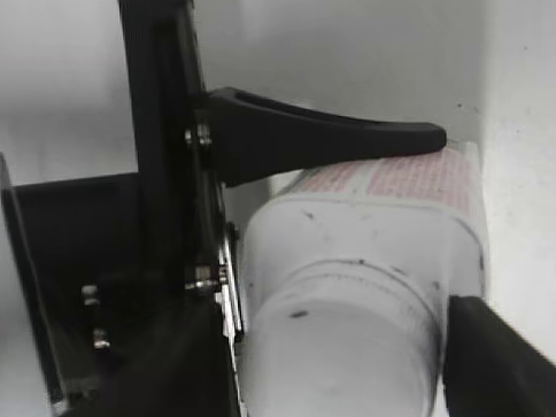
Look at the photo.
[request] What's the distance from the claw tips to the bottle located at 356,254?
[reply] Estimated at 0.8 in.
